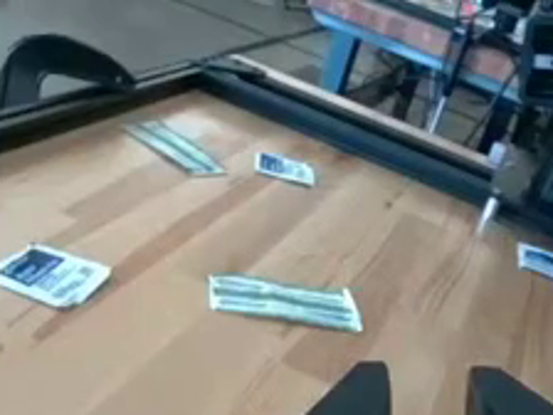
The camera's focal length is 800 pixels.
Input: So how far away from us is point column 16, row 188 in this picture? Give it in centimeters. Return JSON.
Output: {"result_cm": 51.8}
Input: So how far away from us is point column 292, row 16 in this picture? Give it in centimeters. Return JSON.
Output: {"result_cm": 455.4}
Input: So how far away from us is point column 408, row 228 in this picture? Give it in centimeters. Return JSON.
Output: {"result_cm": 65.2}
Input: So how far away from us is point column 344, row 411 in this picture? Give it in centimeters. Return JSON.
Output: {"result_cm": 8.6}
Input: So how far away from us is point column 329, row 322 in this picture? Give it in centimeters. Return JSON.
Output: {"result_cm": 47.0}
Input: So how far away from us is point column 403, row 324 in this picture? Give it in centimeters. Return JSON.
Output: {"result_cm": 49.3}
